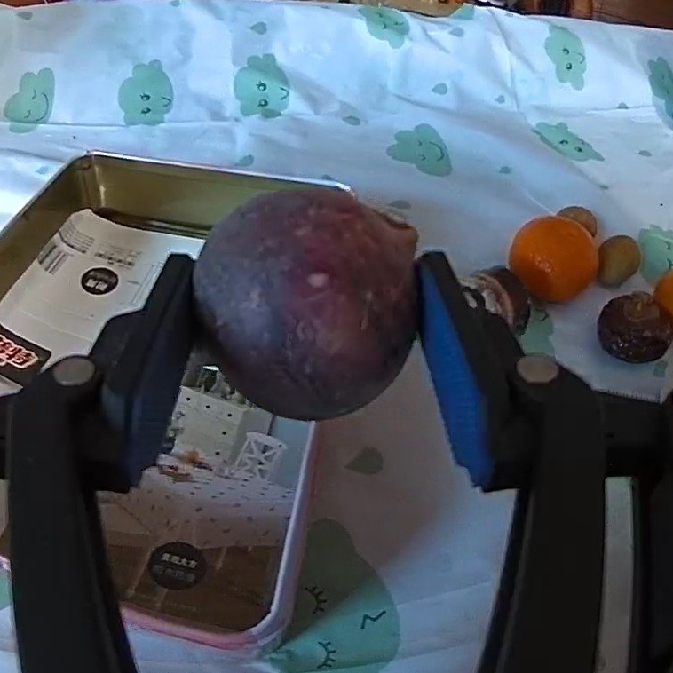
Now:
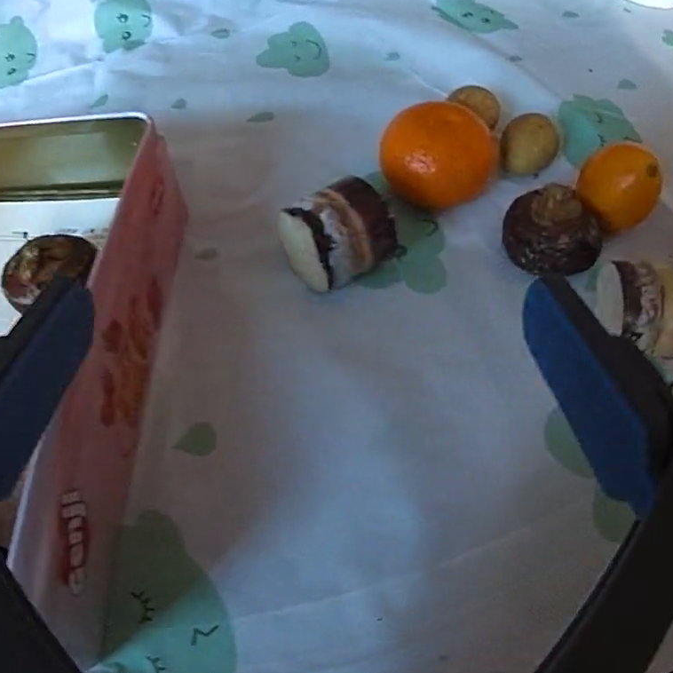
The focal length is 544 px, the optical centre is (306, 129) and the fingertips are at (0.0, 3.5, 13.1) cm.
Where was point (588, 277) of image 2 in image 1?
[656, 366]
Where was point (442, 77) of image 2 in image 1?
[546, 195]
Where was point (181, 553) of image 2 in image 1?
[352, 554]
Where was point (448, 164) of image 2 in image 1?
[567, 267]
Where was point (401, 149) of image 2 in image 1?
[532, 251]
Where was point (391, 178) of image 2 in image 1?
[519, 272]
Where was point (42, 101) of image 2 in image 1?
[180, 146]
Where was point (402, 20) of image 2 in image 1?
[510, 138]
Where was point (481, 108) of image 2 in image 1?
[588, 226]
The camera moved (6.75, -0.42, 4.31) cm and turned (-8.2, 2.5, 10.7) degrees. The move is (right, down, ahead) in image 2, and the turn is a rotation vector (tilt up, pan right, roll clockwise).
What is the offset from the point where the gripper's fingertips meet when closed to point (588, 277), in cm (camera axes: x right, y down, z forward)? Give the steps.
Match in image 1: (656, 366)
Lens distortion: too large to triangulate
Depth ≈ 17.6 cm
Right of the camera ≈ 10.4 cm
Down from the camera ≈ 5.5 cm
Offset = (right, down, depth) - fingertips = (10.4, 5.5, 17.6) - (0.0, 3.5, 13.1) = (10.4, 2.0, 4.5) cm
Is that point where the fingertips would close? no
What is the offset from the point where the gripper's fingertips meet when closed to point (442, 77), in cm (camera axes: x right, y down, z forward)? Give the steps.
Match in image 1: (546, 195)
Lens distortion: too large to triangulate
Depth ≈ 29.2 cm
Right of the camera ≈ 7.5 cm
Down from the camera ≈ -2.8 cm
Offset = (right, down, depth) - fingertips = (7.5, -2.8, 29.2) - (0.0, 3.5, 13.1) = (7.5, -6.3, 16.1) cm
Is that point where the fingertips would close? no
